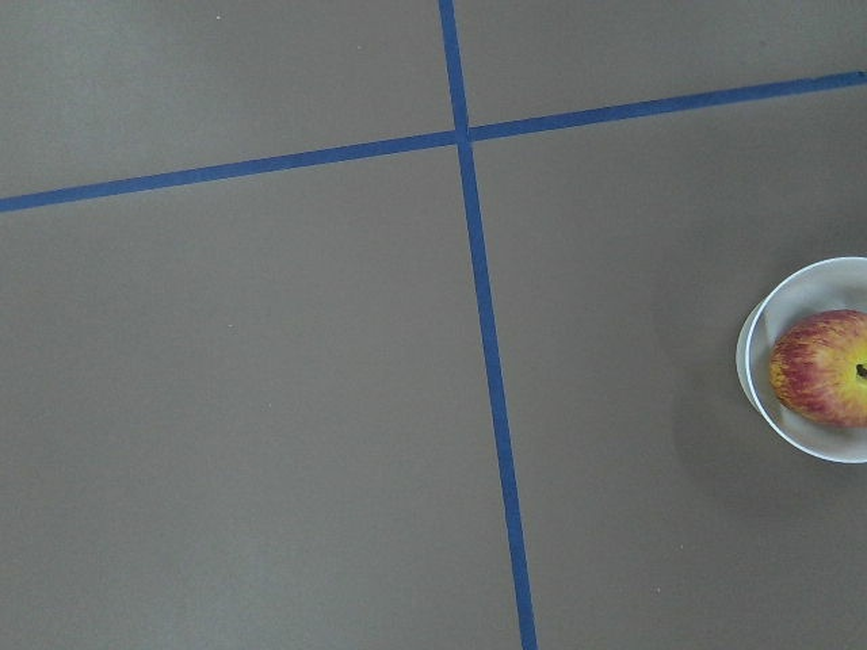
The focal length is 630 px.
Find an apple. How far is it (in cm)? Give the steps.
Pixel: (820, 358)
Opposite edges: (818, 313), (818, 421)
Size in the image = 421 - 313 = 108 px
Physical size ~ 6.4 cm
Depth = focal length * physical size / size in the image = 630 * 6.4 / 108 = 37.3 cm
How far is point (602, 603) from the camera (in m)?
0.42
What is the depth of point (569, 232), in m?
0.43
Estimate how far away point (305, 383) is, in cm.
43.7
